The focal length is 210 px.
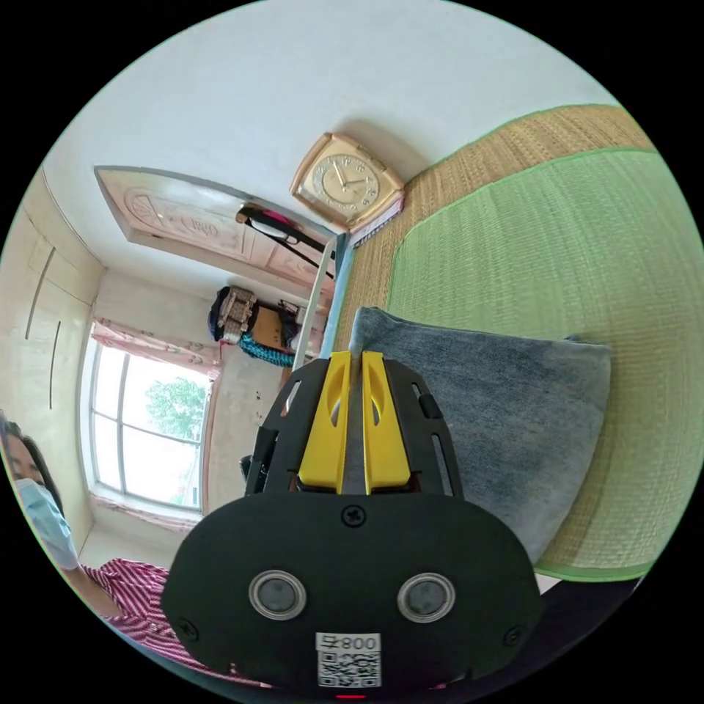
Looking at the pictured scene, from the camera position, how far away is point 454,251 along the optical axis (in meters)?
0.49

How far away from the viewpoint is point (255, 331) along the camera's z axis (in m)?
2.39

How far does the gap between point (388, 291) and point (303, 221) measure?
0.82 metres

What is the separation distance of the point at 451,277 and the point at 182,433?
408.3cm

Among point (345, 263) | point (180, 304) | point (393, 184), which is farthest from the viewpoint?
point (180, 304)

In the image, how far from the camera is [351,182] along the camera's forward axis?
732mm

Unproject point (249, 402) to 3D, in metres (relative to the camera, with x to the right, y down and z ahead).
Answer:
(-1.740, 0.744, 3.083)

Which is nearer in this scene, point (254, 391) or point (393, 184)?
point (393, 184)

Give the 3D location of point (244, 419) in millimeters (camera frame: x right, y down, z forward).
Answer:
(-1837, 1015, 3039)

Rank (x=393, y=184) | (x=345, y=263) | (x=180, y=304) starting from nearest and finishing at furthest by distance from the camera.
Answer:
1. (x=393, y=184)
2. (x=345, y=263)
3. (x=180, y=304)

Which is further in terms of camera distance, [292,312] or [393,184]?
[292,312]

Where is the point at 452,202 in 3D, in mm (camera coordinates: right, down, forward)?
(315, -503, 511)

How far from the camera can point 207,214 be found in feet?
3.42

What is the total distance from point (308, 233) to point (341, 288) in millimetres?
506

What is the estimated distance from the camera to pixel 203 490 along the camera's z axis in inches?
102.27

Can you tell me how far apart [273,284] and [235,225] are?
36.04 inches

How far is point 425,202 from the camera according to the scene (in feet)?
2.04

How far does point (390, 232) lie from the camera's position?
77.4 cm

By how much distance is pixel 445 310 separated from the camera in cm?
48.8

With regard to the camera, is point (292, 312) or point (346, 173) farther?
point (292, 312)

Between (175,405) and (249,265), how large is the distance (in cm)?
255.9

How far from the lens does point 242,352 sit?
2.99 m

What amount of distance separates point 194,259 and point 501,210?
2.47 meters
